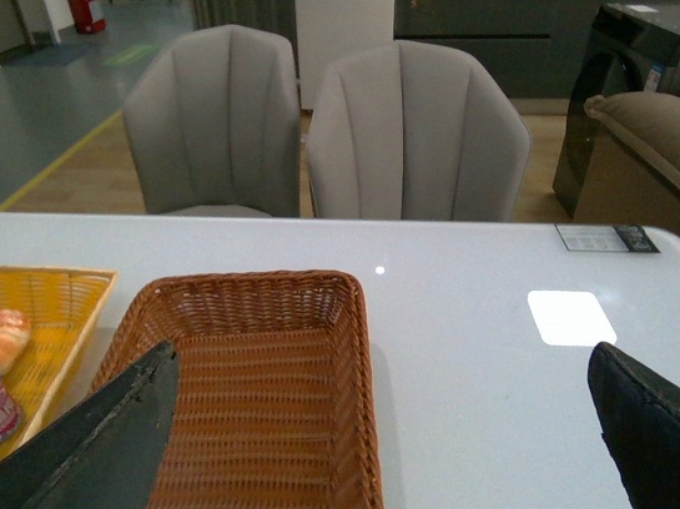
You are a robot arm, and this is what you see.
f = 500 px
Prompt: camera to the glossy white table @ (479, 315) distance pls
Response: 61.9 centimeters or so.

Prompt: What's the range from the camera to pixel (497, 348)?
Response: I'd say 57.2 centimeters.

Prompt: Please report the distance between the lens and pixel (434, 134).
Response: 105.4 centimeters, roughly.

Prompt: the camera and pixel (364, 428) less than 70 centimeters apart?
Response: yes

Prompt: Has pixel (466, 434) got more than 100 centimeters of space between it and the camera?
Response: no

